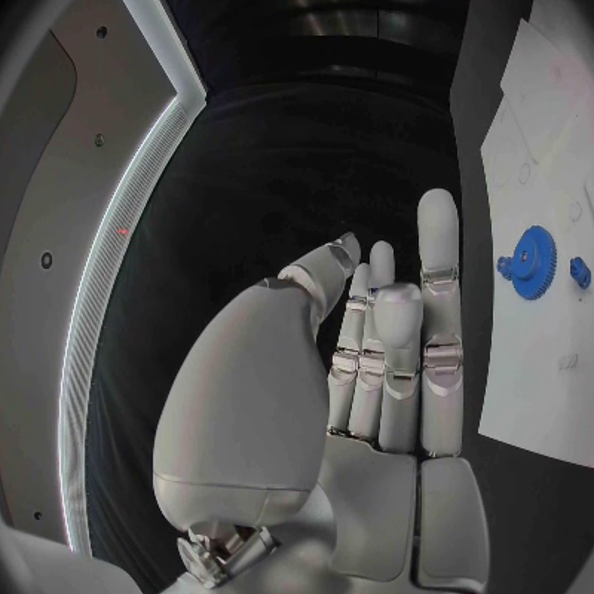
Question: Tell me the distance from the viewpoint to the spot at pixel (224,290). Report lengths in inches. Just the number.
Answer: 27.5

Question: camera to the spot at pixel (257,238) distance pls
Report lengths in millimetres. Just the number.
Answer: 719

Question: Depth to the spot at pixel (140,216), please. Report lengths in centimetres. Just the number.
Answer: 115.5

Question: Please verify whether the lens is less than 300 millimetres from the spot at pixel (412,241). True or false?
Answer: False.

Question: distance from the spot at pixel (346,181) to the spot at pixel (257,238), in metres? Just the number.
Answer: 0.358

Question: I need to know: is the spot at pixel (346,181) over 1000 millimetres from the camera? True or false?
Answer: False.

